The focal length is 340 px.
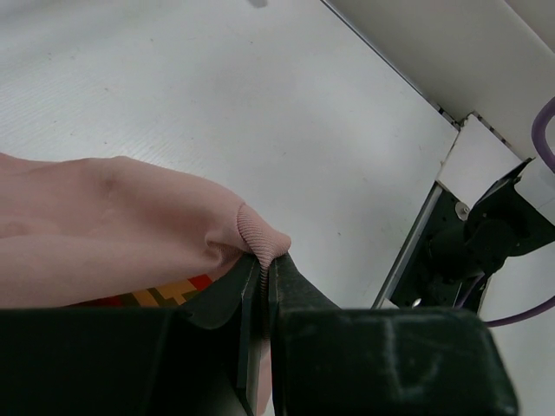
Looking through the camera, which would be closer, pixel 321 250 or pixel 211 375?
pixel 211 375

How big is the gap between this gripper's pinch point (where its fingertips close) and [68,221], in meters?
0.18

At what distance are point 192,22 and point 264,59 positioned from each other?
9.4 centimetres

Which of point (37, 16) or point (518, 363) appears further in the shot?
point (518, 363)

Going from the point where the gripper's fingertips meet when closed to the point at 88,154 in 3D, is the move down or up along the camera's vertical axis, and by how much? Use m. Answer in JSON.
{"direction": "up", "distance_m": 0.068}

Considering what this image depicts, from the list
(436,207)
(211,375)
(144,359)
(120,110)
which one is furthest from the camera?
(436,207)

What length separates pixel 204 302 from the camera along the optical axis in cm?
8.3

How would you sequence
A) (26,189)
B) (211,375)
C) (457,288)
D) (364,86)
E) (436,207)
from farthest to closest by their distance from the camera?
(364,86) > (436,207) > (457,288) > (26,189) > (211,375)

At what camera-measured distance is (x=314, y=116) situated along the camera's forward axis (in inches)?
16.88

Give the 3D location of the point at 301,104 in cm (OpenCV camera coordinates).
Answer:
(2.7, -13.7, 42.7)

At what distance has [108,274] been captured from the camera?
0.21 meters

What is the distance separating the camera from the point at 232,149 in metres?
0.36

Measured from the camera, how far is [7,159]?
0.27 meters

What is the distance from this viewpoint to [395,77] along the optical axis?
530 millimetres

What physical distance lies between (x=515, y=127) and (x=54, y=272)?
2.140 feet

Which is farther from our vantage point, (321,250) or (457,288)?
(457,288)

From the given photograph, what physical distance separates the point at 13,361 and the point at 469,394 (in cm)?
4.1

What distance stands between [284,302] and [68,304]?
18.6 cm

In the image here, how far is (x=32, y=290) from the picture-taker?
0.676 feet

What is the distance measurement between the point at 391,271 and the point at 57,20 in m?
0.44

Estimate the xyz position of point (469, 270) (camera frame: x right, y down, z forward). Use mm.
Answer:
(207, 63, 367)

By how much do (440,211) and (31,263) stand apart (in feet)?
1.45

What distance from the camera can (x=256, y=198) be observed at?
35.1cm

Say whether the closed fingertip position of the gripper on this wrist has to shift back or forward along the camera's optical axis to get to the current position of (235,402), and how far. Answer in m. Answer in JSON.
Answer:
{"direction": "back", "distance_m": 0.076}

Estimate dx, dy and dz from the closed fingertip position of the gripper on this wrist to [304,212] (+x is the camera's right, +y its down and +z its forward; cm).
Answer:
(3.3, -1.6, 22.0)

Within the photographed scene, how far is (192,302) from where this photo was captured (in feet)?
0.27

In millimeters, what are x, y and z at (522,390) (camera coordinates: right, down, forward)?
(286, 209, 396)
